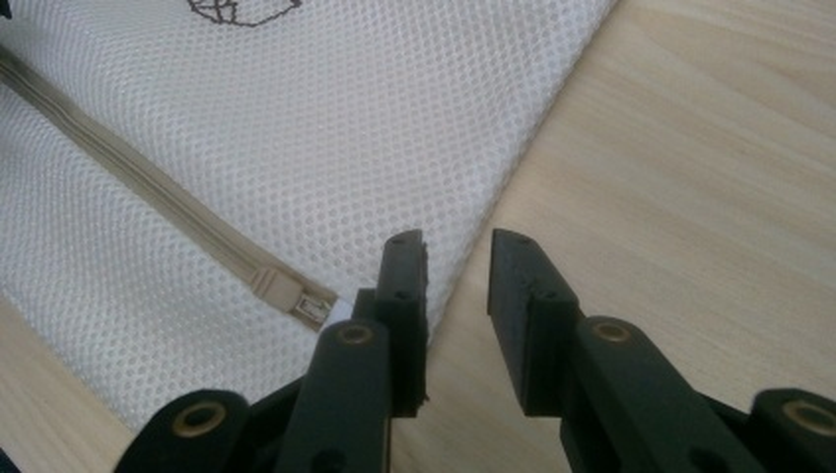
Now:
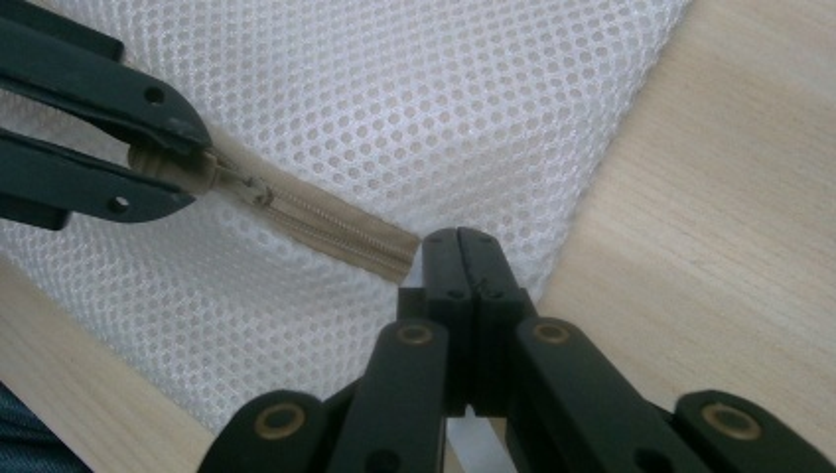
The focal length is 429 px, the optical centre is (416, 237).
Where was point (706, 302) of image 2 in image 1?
hidden
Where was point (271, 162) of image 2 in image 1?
[226, 234]
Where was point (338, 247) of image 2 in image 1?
[271, 301]
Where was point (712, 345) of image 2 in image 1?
hidden
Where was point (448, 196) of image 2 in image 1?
[358, 260]
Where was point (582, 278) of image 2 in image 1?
[465, 327]
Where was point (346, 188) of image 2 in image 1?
[282, 254]
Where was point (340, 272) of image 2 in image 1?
[272, 322]
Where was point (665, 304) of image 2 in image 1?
hidden
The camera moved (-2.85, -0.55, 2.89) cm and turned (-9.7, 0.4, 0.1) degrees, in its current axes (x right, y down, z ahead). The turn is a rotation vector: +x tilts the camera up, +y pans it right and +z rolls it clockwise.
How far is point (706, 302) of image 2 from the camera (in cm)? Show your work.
In image 1: hidden, so can't triangulate
Estimated depth: about 10.4 cm
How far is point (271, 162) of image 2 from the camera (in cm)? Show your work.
In image 1: (226, 234)
Lens distortion: small
Without the rotation = (226, 234) rotated by (9.7, -0.4, -0.1) degrees = (219, 161)
Parallax in x = 219 - 271 = -52 px
Pixels from centre = 219 - 416 = -197 px
Depth = (focal length * move right - pixels from centre * move ahead) / parallax = (429 * (-2.85) - (-197) * 2.89) / (-52) = (-1222.65 - (-569.33)) / (-52) = -653.32 / (-52) = 12.6 cm
